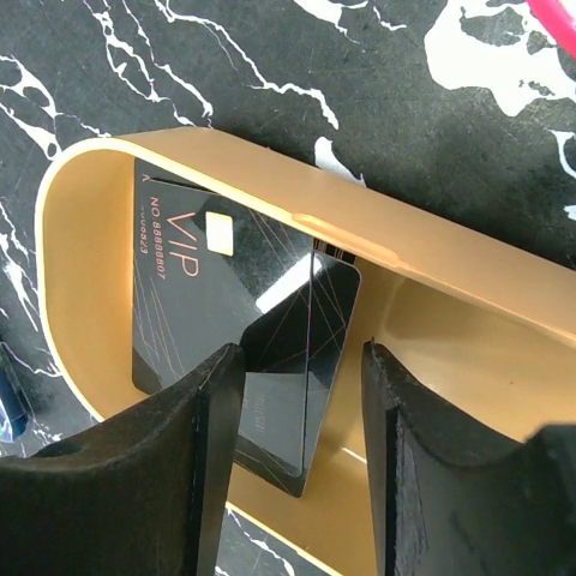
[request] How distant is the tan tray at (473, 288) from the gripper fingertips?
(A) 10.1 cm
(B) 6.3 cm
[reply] (B) 6.3 cm
